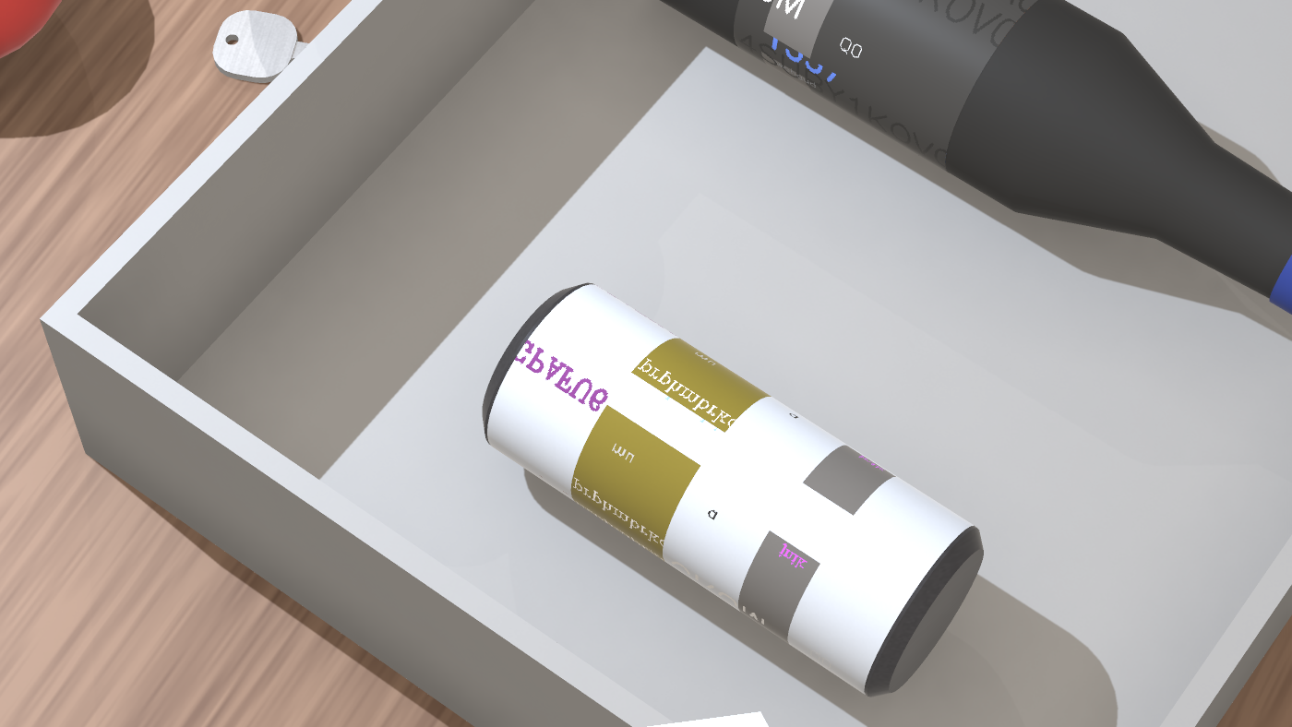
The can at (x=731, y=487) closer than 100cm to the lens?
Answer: Yep.
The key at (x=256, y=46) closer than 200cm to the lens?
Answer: Yep.
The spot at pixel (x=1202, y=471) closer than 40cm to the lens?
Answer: Nope.
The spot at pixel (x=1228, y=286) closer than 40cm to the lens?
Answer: Nope.
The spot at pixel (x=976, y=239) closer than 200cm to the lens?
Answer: Yep.
